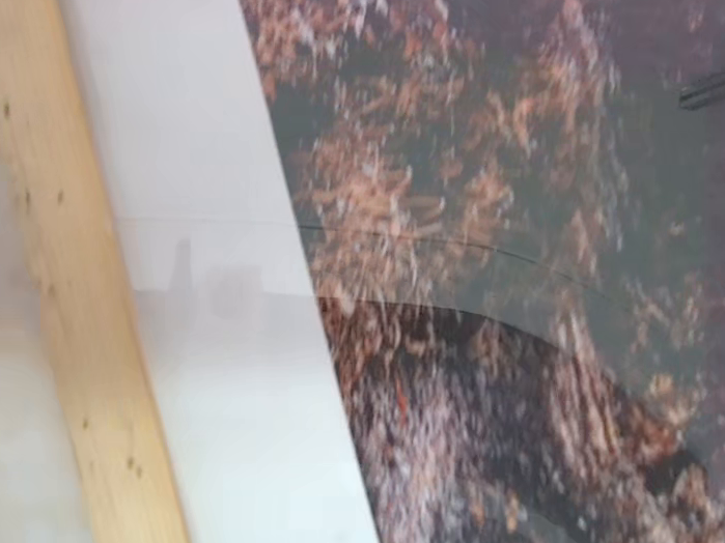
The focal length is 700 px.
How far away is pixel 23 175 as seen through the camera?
0.590ft

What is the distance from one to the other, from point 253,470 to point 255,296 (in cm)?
4.3

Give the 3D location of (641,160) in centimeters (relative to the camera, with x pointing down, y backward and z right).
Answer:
(-3.0, -20.2, 8.0)

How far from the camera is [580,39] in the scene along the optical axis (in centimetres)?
20.0

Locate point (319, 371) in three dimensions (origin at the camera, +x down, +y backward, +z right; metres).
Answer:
(0.025, -0.188, -0.012)

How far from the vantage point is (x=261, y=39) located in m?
0.189

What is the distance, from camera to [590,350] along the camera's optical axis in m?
0.198

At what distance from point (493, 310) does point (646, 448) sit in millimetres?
56

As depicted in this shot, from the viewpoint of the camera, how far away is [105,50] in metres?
0.184

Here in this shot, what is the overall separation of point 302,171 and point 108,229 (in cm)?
5.4

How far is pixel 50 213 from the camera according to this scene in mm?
181

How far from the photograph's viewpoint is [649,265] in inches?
7.94

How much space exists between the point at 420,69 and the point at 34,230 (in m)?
0.112

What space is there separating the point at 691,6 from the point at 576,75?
0.141 feet

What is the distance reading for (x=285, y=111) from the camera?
0.618ft

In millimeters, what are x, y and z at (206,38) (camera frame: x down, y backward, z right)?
(-60, -187, -44)

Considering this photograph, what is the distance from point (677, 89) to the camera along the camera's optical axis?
0.671 ft

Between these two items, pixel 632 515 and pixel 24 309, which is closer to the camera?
pixel 24 309

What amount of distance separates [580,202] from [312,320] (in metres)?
0.081
